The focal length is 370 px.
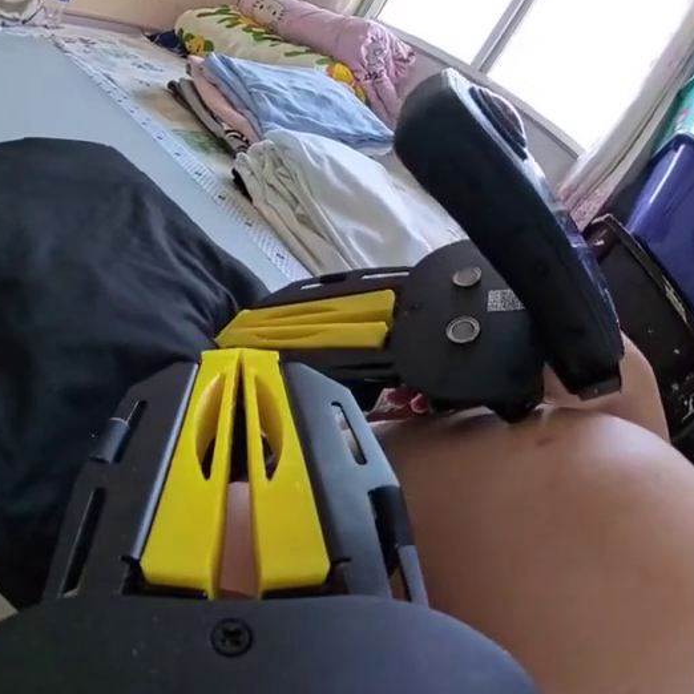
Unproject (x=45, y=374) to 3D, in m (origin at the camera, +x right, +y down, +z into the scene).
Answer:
(-0.164, 0.016, 0.159)

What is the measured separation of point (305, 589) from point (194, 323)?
229mm

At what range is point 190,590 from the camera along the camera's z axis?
0.177 ft

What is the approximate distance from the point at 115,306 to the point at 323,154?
1.555ft

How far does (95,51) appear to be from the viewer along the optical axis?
0.91 m

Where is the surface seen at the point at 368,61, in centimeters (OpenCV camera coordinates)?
(17.8, -126.4, 141.6)

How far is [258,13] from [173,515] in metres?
2.29

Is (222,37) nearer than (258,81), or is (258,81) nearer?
(258,81)

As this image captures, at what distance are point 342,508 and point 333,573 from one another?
1.4 cm

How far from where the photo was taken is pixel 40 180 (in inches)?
9.62

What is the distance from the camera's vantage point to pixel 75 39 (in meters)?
0.95

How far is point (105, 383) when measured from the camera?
0.18 metres

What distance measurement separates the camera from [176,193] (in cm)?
44.2

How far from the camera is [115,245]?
257 millimetres

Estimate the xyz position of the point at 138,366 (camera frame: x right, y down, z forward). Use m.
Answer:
(-0.124, 0.012, 0.200)

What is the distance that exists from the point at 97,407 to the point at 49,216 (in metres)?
0.19

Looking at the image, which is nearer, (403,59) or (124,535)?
(124,535)

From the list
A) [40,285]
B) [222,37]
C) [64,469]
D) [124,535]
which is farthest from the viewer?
[222,37]

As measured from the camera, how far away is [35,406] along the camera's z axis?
0.15 meters

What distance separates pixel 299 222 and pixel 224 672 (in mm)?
564

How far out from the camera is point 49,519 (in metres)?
0.13

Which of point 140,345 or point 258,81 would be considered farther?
point 258,81

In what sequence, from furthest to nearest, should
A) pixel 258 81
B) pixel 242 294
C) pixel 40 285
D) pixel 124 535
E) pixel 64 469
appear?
pixel 258 81 > pixel 242 294 > pixel 40 285 > pixel 64 469 > pixel 124 535
